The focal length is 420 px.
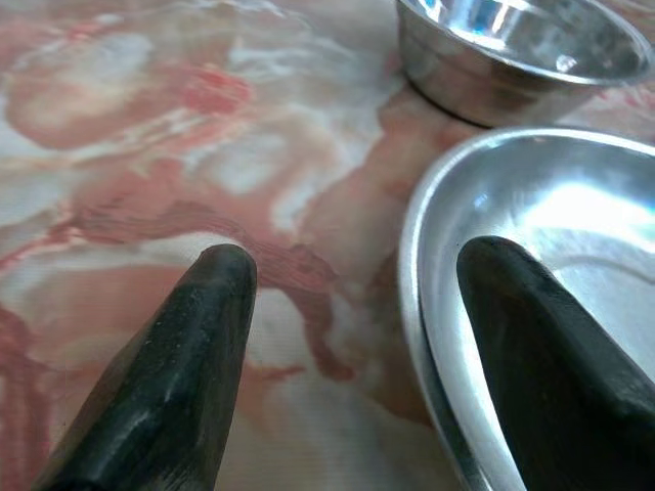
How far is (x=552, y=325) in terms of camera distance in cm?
6.7

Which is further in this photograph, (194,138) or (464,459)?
(194,138)

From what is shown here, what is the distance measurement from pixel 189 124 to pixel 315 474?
14.8 centimetres

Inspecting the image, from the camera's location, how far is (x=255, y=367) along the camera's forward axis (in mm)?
118

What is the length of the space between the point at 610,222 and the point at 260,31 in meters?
0.214

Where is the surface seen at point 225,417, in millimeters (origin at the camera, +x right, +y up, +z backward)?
(-20, -33, -78)

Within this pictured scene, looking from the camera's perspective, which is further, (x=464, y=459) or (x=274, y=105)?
(x=274, y=105)

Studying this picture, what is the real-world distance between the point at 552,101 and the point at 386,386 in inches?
6.10

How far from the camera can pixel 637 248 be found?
0.176 metres

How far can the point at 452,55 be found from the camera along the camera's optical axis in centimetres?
19.2

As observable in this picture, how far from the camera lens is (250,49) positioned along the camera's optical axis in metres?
0.234

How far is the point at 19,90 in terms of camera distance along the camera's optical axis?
0.176m

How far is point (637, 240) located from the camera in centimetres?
17.7

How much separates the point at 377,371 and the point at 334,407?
0.057ft

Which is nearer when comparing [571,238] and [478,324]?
[478,324]

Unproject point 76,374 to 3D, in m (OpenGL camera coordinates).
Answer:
(-0.068, -0.034, -0.109)

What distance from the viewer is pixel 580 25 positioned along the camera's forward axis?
0.815 feet

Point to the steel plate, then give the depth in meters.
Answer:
[604, 281], 0.164 meters
